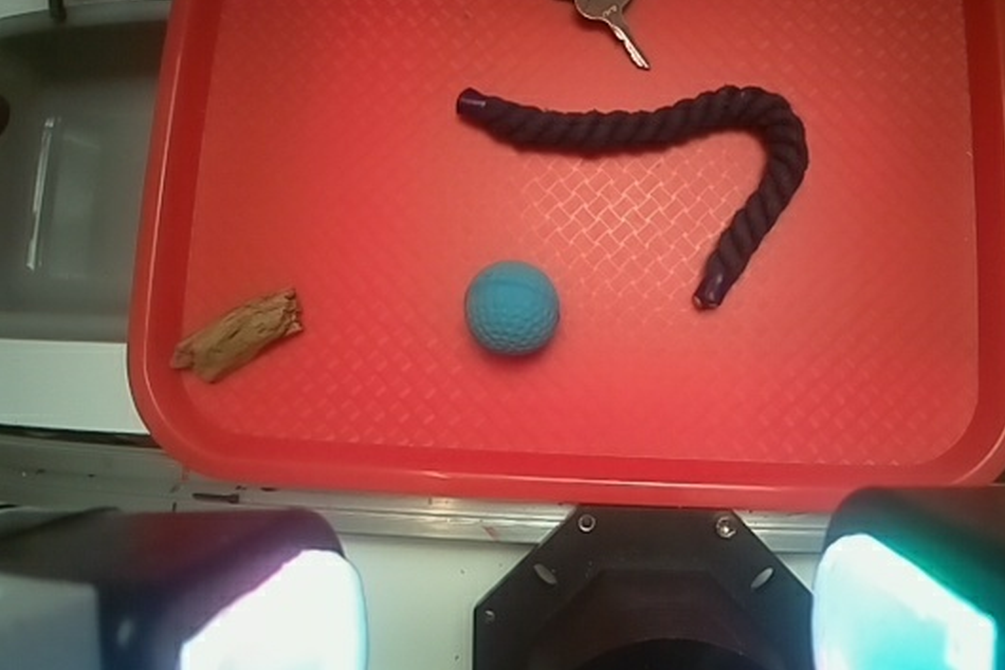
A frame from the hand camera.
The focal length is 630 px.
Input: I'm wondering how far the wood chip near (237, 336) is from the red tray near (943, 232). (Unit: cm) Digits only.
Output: 34.7
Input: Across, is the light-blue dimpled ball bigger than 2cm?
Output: Yes.
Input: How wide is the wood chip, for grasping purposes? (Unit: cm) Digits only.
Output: 2.5
